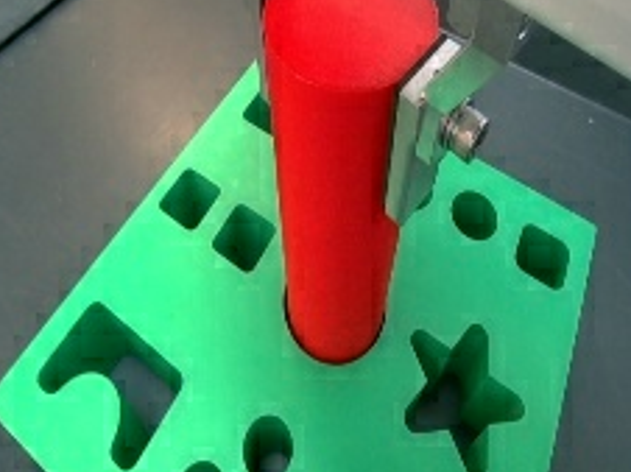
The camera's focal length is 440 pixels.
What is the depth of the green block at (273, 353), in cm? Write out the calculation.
Actual size ≈ 23.3 cm
Edges: (87, 276), (548, 467)
Apparent size = sqrt((548 - 87)^2 + (467 - 276)^2) = 499 px
Distance from the camera = focal length * actual size / apparent size = 440 * 23.3 / 499 = 20.5 cm
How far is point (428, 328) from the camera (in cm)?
21.9
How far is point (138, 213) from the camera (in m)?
0.245
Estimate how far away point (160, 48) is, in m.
0.386
